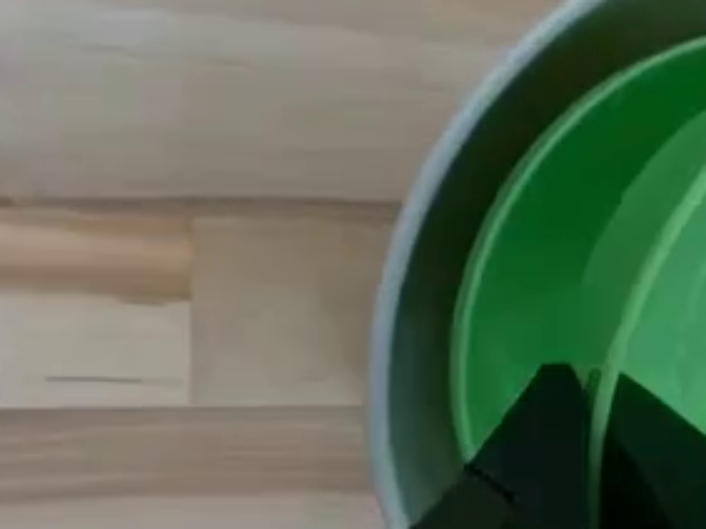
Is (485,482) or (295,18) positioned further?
(295,18)

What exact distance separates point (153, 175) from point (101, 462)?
6.7 centimetres

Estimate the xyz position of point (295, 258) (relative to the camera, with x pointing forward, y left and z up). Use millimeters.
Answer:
(196, 12, 1)

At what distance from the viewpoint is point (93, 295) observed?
194mm

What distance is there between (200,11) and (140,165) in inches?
1.44

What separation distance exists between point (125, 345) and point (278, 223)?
0.04 metres

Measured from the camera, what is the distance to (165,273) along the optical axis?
19.4 cm

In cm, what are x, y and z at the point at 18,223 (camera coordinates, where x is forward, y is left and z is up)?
(19.0, 7.0, 0.9)

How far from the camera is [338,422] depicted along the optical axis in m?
0.20

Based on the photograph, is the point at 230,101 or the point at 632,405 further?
the point at 230,101

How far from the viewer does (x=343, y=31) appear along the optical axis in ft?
0.62

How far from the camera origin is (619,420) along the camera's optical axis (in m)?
0.09

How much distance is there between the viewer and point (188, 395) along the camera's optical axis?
0.653ft

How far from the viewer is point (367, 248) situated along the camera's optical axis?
0.646 ft

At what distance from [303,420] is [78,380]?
0.167 ft

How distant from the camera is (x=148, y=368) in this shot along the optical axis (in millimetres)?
197

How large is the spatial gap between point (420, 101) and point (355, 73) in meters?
0.02

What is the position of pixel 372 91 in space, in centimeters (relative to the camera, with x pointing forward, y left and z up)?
(19.1, -0.5, 4.0)

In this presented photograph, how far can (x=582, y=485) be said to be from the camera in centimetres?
7.2

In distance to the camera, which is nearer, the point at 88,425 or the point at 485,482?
the point at 485,482

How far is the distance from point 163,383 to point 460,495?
5.45 inches
